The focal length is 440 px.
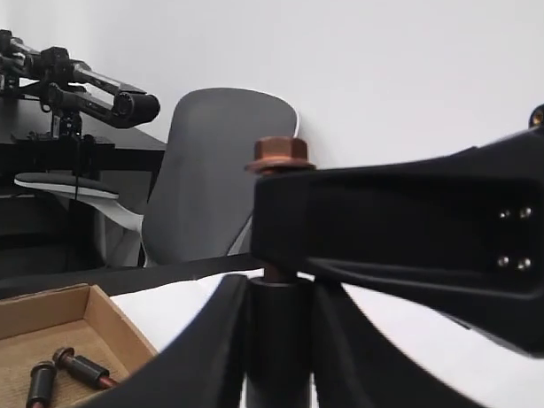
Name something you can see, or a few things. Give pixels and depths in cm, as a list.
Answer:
- sleeve (278, 367): 10.7 cm

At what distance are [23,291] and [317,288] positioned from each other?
52.6 centimetres

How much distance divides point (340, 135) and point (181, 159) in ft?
1.494

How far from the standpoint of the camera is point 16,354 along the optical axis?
42.2 centimetres

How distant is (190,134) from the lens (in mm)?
1143

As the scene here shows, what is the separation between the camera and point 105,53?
1.693 metres

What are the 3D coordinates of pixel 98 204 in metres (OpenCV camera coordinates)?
(-0.483, -0.001, 1.230)

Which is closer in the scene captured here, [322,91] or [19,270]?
[322,91]

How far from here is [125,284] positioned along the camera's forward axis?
0.585 meters

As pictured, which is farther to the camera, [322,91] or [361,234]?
[322,91]

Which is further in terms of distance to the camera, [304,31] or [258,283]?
[304,31]

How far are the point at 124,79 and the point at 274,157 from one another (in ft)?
5.381

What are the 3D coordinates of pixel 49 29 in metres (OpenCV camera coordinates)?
(-1.092, -0.857, 2.142)

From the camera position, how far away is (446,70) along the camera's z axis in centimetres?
73.9

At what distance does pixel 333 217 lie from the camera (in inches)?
4.16

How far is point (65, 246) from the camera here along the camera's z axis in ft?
6.859

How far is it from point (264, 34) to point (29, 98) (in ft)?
4.071

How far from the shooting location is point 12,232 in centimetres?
198.9
